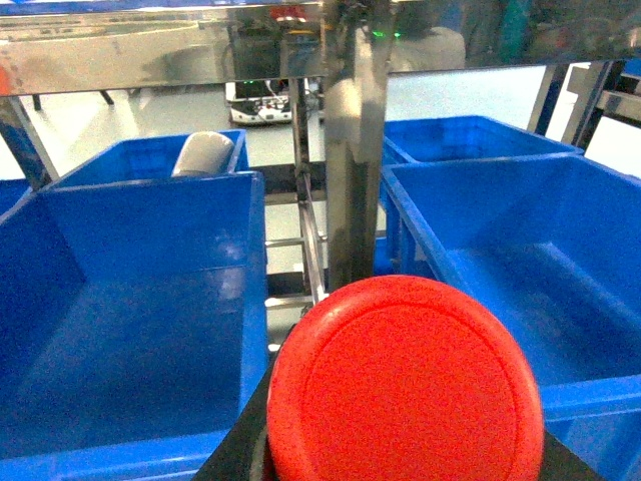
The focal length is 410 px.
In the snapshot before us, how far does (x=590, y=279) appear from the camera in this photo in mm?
661

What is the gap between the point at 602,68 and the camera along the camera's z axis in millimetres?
969

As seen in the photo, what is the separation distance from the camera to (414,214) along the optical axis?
0.518 metres

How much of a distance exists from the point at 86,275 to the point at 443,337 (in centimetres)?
77.2

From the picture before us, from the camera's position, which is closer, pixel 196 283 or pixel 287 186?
pixel 196 283

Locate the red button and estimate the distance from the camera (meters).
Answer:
(406, 385), 0.062 meters

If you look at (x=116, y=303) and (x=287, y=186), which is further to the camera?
(x=287, y=186)

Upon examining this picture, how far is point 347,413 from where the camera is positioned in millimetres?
61

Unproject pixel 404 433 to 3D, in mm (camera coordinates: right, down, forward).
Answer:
(11, 28, 60)

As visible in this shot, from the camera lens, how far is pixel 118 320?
2.034 feet

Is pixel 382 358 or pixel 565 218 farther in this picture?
pixel 565 218

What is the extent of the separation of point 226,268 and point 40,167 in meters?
0.639

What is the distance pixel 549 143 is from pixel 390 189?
45.1 centimetres

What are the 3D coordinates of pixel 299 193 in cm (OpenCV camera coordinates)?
(-7.5, -14.3, 106.0)

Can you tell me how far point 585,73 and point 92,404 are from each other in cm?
125.4

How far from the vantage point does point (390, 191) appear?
59.7 centimetres

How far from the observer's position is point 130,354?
559 mm

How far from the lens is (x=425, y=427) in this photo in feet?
0.198
